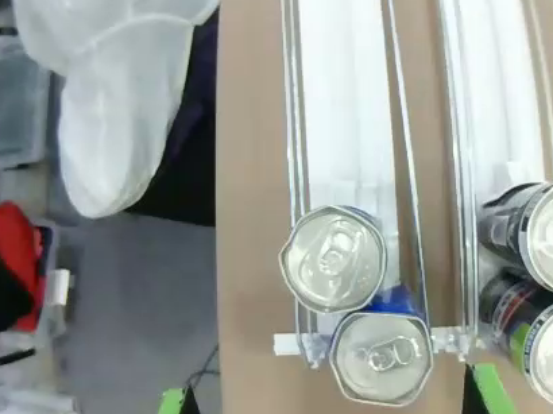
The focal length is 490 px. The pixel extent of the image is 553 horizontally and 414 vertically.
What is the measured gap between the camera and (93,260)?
4.772 feet

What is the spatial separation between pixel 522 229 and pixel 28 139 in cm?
148.6

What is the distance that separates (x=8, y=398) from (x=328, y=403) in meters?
1.65

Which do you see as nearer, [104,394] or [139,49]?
[139,49]

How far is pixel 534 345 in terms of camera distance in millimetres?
202

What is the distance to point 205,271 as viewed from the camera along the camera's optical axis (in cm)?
136.5

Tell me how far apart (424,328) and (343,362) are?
4.2 centimetres

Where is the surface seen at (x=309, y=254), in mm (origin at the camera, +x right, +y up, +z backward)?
(15, -22, -229)

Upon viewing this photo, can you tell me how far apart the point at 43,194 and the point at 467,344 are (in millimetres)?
1499

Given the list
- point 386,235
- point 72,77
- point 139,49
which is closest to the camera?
point 386,235

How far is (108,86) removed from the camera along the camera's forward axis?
33.37 inches

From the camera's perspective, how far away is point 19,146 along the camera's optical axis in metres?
1.39

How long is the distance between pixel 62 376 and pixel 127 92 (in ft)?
3.59

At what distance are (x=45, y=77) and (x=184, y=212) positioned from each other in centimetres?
79.7

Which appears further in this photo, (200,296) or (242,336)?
(200,296)

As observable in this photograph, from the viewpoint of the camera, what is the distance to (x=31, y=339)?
1333 millimetres

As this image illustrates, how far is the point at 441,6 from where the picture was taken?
0.36 m

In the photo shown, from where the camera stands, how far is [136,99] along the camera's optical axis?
32.93 inches

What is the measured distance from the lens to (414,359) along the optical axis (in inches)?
8.49

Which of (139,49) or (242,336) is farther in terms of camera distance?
(139,49)

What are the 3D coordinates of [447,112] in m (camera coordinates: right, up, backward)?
(0.129, 0.074, -0.354)

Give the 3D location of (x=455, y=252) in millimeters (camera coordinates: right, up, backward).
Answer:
(134, -33, -349)

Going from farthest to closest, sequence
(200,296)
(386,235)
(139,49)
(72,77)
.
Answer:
(200,296) > (72,77) > (139,49) > (386,235)
